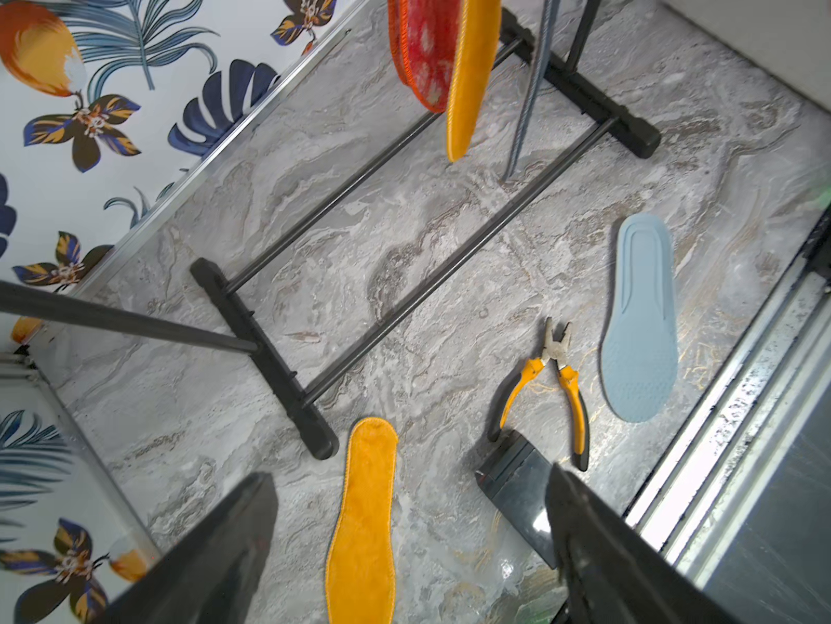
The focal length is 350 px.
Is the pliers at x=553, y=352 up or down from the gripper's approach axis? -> Down.
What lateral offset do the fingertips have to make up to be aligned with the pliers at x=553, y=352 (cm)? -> Right 16.9 centimetres.
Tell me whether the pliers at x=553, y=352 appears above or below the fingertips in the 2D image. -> Above.
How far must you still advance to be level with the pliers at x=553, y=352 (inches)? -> ~11.1 inches.
